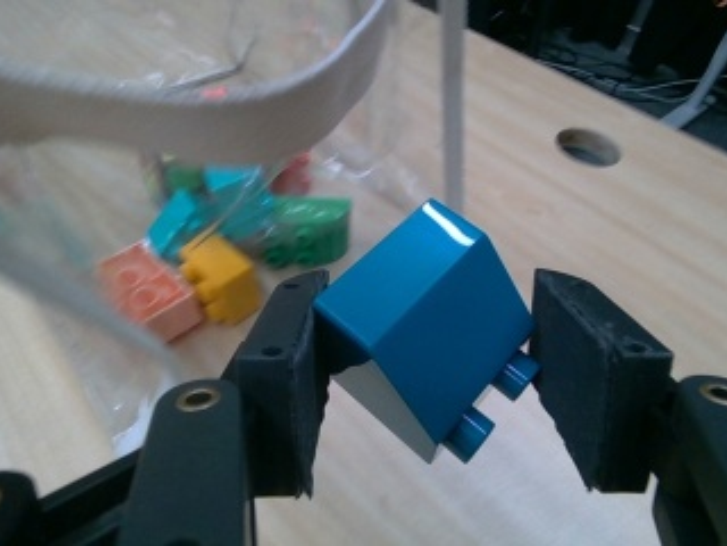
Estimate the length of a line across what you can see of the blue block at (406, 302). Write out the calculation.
Actual size ≈ 2.9 cm
Endpoints: (359, 259), (491, 381)
Size in the image = √((491 − 359)² + (381 − 259)²) = 180 px
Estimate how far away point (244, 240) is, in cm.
24.3
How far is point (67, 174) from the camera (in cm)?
29.9
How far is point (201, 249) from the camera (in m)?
0.228
